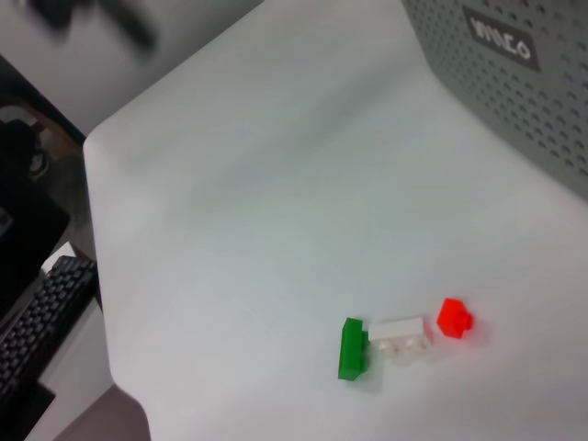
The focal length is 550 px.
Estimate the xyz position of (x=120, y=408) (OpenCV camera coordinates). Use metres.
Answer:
(-0.215, 0.223, 0.677)

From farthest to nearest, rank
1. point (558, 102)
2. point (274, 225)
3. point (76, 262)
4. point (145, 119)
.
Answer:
1. point (76, 262)
2. point (145, 119)
3. point (274, 225)
4. point (558, 102)

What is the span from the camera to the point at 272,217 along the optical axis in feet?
1.415

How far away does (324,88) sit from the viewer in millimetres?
499

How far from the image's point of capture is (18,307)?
87.5 cm

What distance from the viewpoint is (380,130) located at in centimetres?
42.8

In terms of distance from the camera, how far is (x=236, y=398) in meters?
0.347

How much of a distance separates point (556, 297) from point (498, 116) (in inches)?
4.35

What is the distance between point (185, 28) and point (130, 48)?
0.071 meters

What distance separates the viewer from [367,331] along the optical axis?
0.329 meters

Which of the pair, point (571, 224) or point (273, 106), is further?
point (273, 106)

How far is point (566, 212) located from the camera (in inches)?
12.26

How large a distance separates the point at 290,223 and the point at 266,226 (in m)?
0.022

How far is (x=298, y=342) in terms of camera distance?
1.145ft

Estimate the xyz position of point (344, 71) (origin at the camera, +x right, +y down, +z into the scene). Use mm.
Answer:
(40, -137, 500)

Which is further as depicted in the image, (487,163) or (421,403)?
(487,163)

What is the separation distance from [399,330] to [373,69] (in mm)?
260
